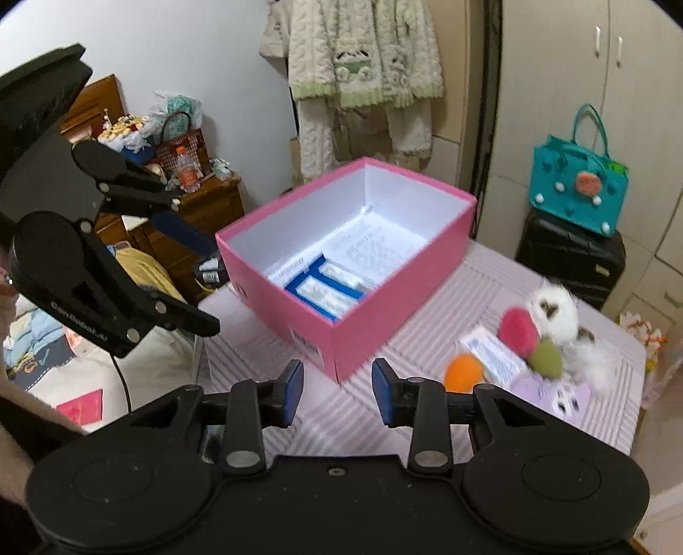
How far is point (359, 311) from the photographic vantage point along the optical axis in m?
0.281

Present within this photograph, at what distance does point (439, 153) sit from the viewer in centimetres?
122.7

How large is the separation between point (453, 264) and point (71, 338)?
0.916 meters

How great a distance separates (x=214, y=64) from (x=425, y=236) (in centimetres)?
126.5

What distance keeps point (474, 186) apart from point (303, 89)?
0.592m

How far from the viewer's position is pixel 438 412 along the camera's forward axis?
3.00 inches

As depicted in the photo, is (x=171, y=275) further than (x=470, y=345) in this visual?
Yes

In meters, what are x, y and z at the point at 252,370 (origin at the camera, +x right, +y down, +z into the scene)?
(-0.097, 0.087, 0.355)

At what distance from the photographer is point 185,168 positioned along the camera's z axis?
988 millimetres

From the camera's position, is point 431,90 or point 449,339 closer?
point 449,339

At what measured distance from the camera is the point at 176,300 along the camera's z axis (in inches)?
6.61

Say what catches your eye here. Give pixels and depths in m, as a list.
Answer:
- pink box (397, 315): 0.359 m

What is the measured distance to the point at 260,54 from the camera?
1.136 meters

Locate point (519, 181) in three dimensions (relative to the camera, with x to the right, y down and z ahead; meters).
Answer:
(0.648, -0.406, 0.935)

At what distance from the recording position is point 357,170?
492mm

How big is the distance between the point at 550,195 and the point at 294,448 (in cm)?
91.6

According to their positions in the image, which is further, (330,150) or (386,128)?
(386,128)

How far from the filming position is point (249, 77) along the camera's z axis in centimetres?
118.4
